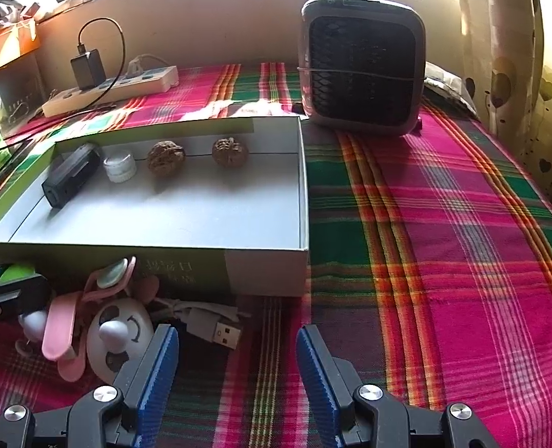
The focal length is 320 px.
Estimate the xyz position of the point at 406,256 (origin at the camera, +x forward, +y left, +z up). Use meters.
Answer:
(0.180, -0.079, -0.018)

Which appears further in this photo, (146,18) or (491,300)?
(146,18)

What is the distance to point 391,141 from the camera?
0.285 metres

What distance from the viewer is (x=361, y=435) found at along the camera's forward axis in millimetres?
64

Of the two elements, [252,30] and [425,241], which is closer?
[425,241]

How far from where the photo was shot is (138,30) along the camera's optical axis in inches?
19.50

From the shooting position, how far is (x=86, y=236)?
0.644 feet

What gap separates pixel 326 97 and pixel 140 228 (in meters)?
0.197

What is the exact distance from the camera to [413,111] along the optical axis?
10.18 inches

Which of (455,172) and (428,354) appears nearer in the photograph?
(428,354)

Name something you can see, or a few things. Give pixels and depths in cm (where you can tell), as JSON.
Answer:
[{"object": "USB cable plug", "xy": [223, 331]}, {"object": "small heater", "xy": [362, 62], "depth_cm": 24.1}]

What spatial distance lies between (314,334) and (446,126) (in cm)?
33.4

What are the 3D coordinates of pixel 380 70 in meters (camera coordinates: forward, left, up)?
(0.241, -0.093, 0.133)

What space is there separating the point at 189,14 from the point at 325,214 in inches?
20.08

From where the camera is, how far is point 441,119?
1.127ft

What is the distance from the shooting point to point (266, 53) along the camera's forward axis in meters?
0.532

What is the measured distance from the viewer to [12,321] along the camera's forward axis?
0.143 m

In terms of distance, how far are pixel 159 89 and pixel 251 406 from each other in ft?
1.454
